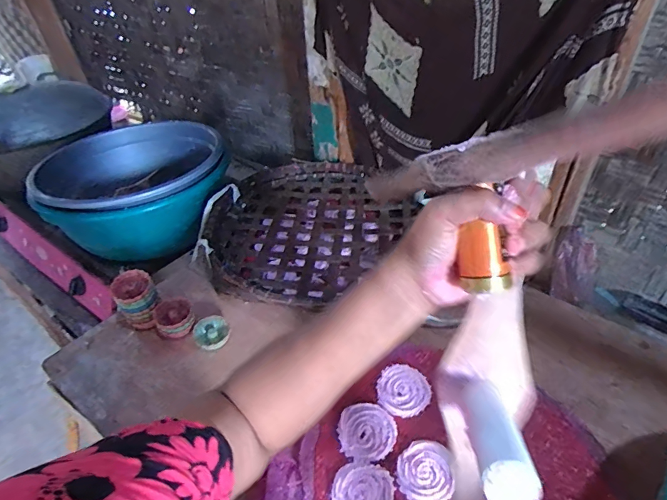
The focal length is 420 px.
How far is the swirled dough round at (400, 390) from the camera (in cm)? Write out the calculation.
Endpoints: (376, 390), (431, 391)
Real size: about 8.1 cm
Size in pixels = sqrt((431 - 376)^2 + (391 - 390)^2) = 55 px
Depth = focal length * real size / size in pixels = 420 * 8.1 / 55 = 61.9 cm
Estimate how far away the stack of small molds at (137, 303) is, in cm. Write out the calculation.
Endpoints: (136, 269), (136, 329)
Real size: about 10.2 cm
Size in pixels = 329 - 269 = 60 px
Depth = focal length * real size / size in pixels = 420 * 10.2 / 60 = 71.4 cm
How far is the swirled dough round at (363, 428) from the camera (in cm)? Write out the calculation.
Endpoints: (336, 432), (397, 432)
Real size: about 8.3 cm
Size in pixels = 397 - 336 = 61 px
Depth = focal length * real size / size in pixels = 420 * 8.3 / 61 = 57.1 cm
